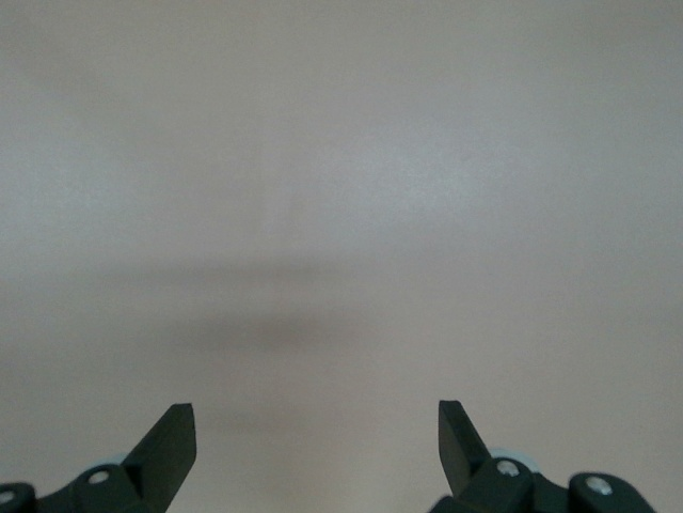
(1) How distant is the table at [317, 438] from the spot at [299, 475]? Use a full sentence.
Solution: Taking depth into account, the spot at [299, 475] and the table at [317, 438] are 6.6 cm apart.
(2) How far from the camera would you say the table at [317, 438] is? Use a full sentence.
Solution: From the viewpoint of this photo, the table at [317, 438] is 62.1 cm away.
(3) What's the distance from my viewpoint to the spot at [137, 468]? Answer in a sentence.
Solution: The camera's distance to the spot at [137, 468] comes out to 11.4 cm.
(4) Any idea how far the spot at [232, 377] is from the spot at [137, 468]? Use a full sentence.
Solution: The actual distance between the spot at [232, 377] and the spot at [137, 468] is close to 52.5 cm.
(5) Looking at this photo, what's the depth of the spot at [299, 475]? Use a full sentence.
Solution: The z-distance from the camera to the spot at [299, 475] is 62.8 cm.
